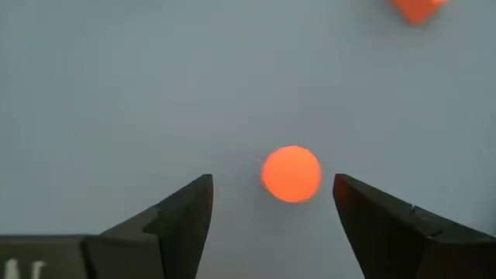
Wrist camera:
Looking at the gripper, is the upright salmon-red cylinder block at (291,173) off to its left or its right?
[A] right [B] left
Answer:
[A] right
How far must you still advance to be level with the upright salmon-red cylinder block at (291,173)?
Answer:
19 mm
